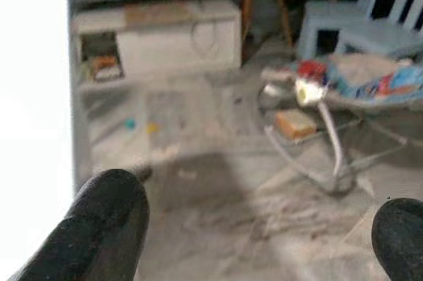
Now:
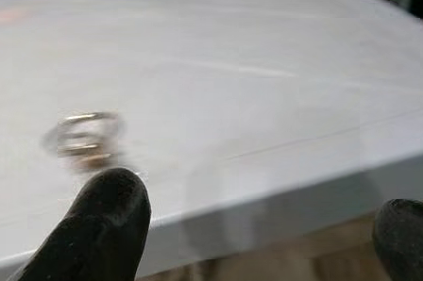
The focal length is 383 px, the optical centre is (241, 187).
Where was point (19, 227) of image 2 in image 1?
out of view
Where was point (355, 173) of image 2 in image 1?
out of view
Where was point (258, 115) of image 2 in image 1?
out of view
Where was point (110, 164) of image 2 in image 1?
out of view
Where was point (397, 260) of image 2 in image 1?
on the gripper
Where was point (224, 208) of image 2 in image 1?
out of view
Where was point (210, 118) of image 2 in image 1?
out of view
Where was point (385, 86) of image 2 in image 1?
out of view
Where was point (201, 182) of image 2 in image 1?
out of view
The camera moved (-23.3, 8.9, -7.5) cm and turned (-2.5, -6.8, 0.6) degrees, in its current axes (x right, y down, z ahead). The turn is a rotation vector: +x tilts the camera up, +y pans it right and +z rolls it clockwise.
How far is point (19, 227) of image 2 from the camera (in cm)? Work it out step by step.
Same point in image 1: out of view, so can't triangulate
Depth by eye ≈ 20.1 cm
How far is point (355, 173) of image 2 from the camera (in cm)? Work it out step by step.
Same point in image 1: out of view, so can't triangulate
Depth by eye ≈ 20.4 cm
